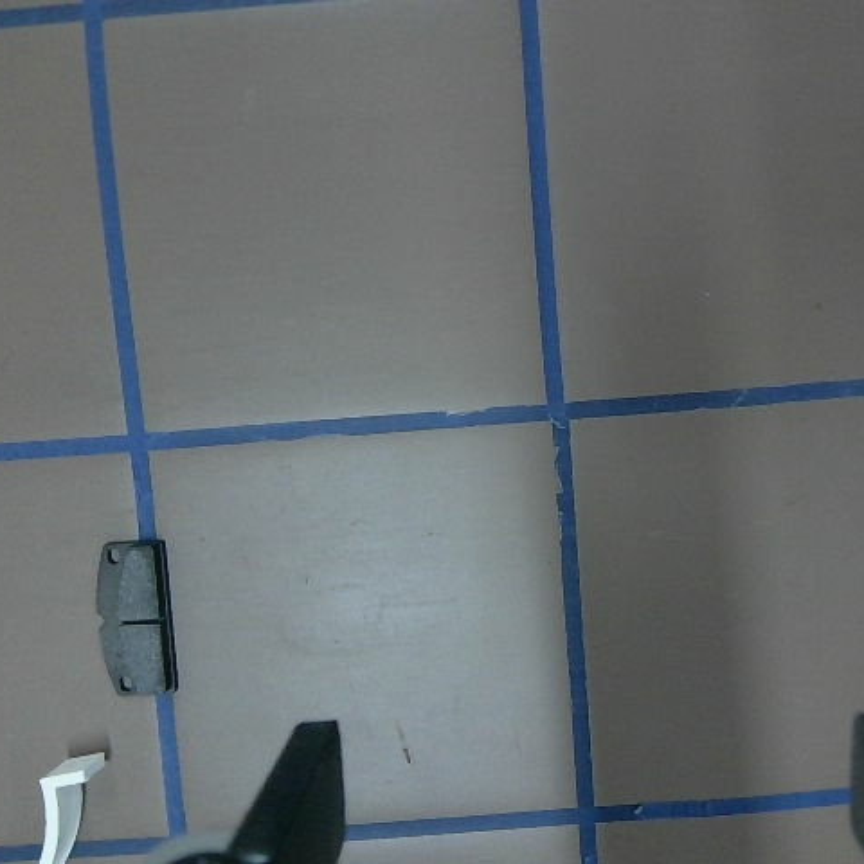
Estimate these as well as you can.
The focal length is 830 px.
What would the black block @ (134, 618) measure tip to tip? 0.090m
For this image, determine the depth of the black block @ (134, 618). 0.472m
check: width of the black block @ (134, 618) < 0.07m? yes
